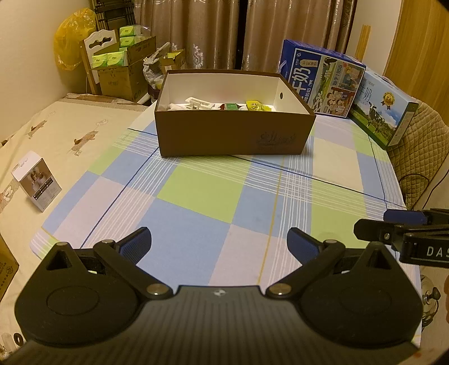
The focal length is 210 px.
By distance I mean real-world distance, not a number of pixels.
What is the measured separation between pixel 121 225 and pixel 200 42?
171.5 centimetres

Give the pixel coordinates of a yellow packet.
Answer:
[257, 107]

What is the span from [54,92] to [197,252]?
1.74m

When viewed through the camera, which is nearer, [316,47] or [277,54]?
[316,47]

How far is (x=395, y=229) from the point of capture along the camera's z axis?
11.9 cm

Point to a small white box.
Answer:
(36, 184)

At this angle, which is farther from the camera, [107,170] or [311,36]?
[311,36]

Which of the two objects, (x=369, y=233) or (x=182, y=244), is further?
(x=182, y=244)

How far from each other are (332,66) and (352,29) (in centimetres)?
95.4

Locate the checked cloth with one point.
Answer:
(202, 197)

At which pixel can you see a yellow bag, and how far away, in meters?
(69, 42), 0.936 meters

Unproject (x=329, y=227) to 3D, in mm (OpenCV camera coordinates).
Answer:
(212, 95, 357)

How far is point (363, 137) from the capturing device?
1.938 feet

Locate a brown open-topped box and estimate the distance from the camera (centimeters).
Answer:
[233,135], 42.9 centimeters

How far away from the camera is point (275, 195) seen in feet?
1.33

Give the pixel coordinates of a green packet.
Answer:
(231, 106)

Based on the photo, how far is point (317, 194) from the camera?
412 millimetres

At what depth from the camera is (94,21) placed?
1029 millimetres

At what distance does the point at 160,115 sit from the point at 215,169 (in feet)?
0.52

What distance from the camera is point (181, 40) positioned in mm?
1523

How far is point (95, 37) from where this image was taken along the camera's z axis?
104.7 centimetres

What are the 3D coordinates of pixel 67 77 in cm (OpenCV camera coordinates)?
(-122.1, -81.4, 120.7)

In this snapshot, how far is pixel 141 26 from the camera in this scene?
1.17 metres
